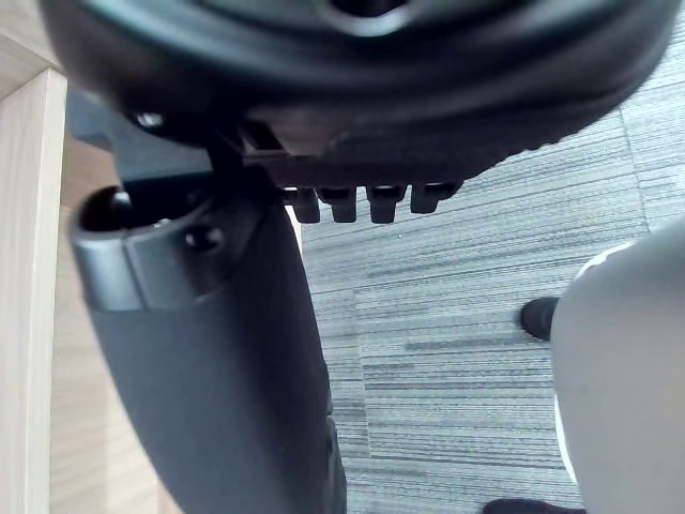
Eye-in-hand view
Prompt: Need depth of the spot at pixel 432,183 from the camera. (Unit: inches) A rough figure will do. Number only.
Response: 3

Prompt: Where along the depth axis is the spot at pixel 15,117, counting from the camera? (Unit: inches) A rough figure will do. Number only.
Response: 13

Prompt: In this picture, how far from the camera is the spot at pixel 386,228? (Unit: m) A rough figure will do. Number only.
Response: 0.65

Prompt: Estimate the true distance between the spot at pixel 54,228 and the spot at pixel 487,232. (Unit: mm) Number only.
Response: 595

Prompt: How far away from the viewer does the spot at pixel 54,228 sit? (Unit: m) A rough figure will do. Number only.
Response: 0.30

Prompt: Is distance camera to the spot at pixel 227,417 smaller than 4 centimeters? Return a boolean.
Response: False

